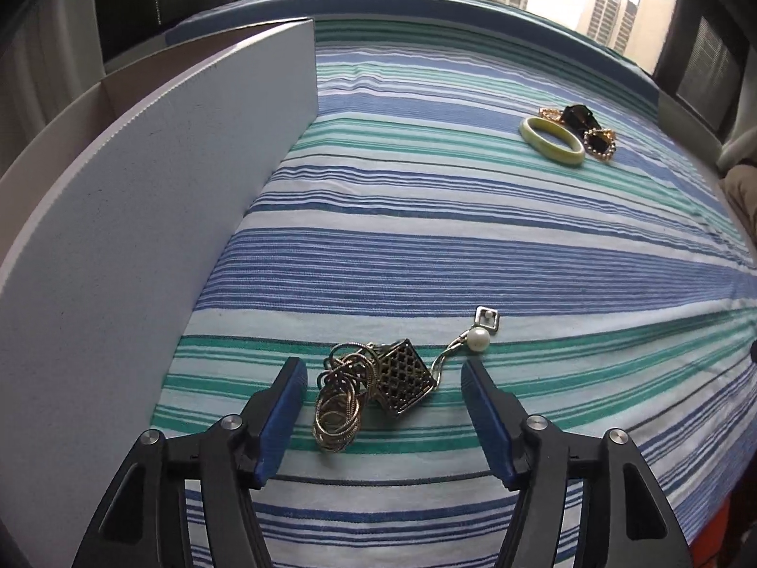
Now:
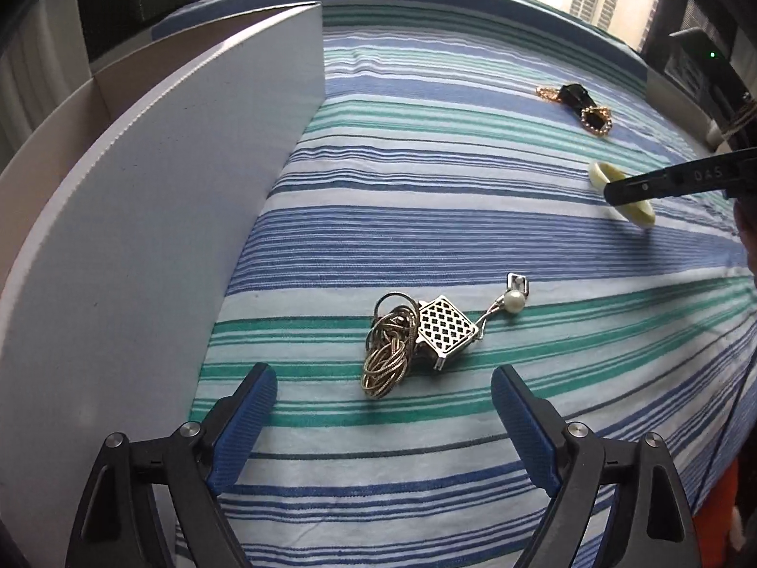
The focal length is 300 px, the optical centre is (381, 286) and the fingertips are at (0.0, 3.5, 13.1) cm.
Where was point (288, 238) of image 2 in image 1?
[256, 259]
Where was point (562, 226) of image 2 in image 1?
[547, 256]
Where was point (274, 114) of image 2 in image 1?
[262, 130]
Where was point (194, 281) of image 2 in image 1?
[160, 296]
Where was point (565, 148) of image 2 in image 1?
[563, 172]
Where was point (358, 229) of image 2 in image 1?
[325, 253]
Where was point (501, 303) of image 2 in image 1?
[464, 339]
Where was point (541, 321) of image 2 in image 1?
[509, 360]
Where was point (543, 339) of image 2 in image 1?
[509, 380]
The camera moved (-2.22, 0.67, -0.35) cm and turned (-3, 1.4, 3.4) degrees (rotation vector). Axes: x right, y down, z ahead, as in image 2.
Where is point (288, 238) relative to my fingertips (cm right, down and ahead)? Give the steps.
Same point in image 1: (256, 259)
Lens distortion: too large to triangulate
Estimated depth ≈ 15.2 cm
Right of the camera ≈ -4.9 cm
Down from the camera ≈ -2.5 cm
Offset = (right, down, depth) − fingertips = (-4.9, -2.5, 15.2) − (0.0, 3.5, 13.1) = (-4.9, -6.0, 2.1) cm
Would closing now pinch that exact spot? no
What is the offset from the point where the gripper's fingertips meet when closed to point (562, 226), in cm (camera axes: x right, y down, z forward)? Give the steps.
Same point in image 1: (547, 256)
Lens distortion: too large to triangulate
Estimated depth ≈ 17.0 cm
Right of the camera ≈ 12.1 cm
Down from the camera ≈ -4.0 cm
Offset = (right, down, depth) − fingertips = (12.1, -4.0, 17.0) − (0.0, 3.5, 13.1) = (12.1, -7.5, 3.9) cm
Would closing now pinch that exact spot? no
